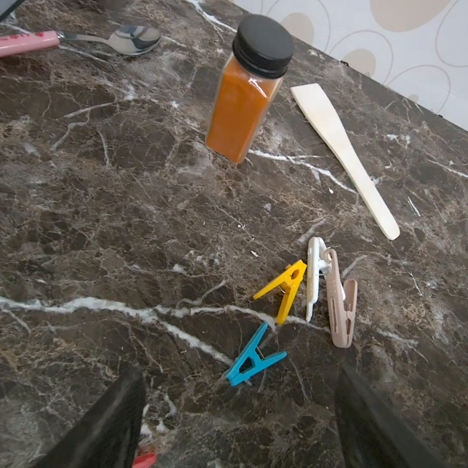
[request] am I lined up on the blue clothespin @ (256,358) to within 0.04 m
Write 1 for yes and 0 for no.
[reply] 0
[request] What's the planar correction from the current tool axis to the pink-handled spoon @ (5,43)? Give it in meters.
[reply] left: 0.200 m, up: 0.122 m
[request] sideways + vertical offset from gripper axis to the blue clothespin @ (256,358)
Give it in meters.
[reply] right: 0.014 m, down: 0.083 m
